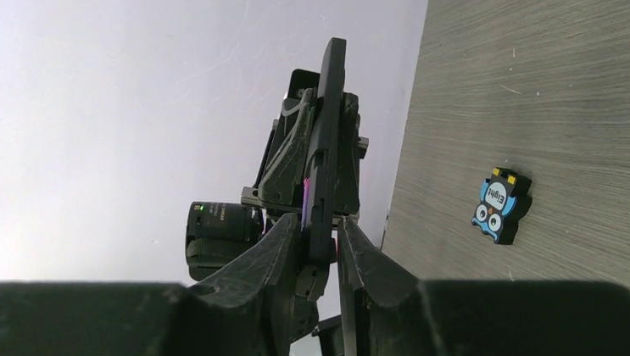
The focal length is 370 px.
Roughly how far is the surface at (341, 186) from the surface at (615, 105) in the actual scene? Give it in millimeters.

233 mm.

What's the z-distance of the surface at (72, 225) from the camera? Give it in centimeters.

63.7 cm.

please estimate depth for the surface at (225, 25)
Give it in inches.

24.6 in.

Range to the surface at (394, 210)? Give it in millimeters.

638 mm.

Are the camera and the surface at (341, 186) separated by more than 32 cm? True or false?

False.

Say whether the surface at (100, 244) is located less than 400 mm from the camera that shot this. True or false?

False.

